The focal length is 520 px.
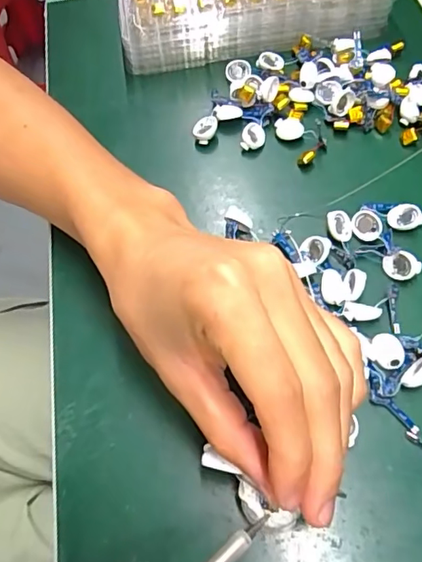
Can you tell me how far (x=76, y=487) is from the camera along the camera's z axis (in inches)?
10.16

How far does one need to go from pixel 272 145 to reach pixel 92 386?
0.609 ft

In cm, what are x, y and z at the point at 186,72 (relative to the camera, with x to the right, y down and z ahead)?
(-1.8, -15.5, 37.1)

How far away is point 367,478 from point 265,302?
0.11m

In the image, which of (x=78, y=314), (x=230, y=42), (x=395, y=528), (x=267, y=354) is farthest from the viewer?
(x=230, y=42)

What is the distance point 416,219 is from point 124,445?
0.657ft

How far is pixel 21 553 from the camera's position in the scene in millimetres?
405

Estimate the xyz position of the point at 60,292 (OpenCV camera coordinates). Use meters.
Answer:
(-0.085, 0.006, 0.298)

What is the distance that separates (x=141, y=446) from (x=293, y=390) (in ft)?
0.38

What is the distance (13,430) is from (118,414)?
0.20m

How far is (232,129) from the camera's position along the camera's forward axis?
345 millimetres

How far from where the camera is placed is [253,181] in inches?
13.55

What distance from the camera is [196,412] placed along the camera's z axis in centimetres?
22.0

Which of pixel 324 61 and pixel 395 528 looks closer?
pixel 395 528

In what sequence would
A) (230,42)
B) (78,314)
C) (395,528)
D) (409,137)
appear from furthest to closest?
(230,42) → (409,137) → (78,314) → (395,528)

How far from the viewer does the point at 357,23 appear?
14.11 inches

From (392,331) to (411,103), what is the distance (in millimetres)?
166

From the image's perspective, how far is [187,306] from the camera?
191 millimetres

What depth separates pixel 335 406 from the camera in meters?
0.19

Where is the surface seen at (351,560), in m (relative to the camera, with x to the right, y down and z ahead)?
(0.060, 0.118, 0.237)

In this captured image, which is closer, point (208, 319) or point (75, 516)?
point (208, 319)

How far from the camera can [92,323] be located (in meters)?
0.29

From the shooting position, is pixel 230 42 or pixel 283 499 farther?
pixel 230 42
